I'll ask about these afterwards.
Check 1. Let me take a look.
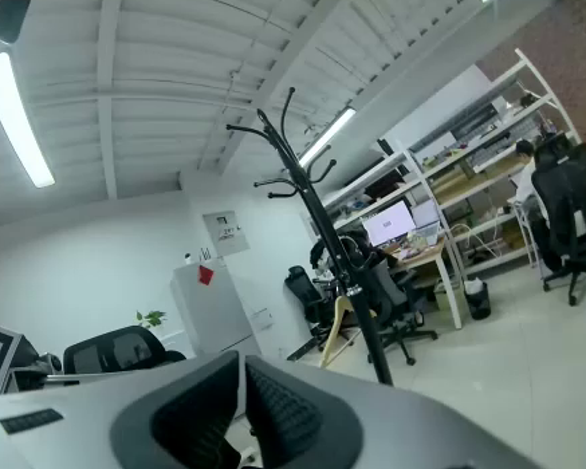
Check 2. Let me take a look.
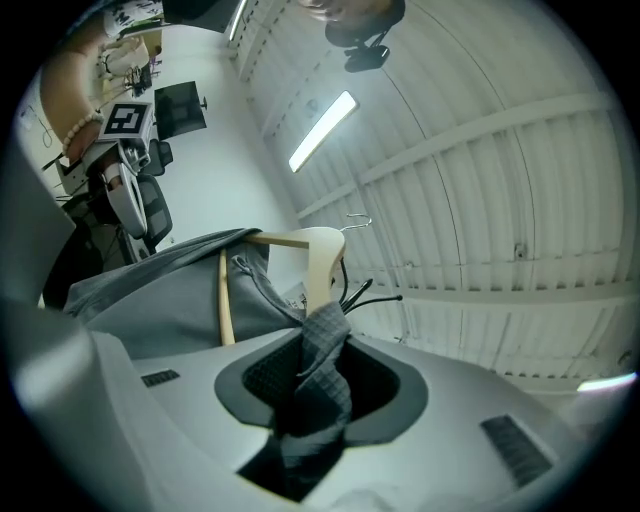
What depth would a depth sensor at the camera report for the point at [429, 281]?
~5.0 ft.

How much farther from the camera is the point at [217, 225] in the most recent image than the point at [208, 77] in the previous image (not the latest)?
1.2 ft.

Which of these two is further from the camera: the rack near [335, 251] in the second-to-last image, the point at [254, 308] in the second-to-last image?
The point at [254, 308] in the second-to-last image.

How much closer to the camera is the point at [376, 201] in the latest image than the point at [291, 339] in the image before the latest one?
2.4 ft.

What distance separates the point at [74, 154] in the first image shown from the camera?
~3.8 ft.

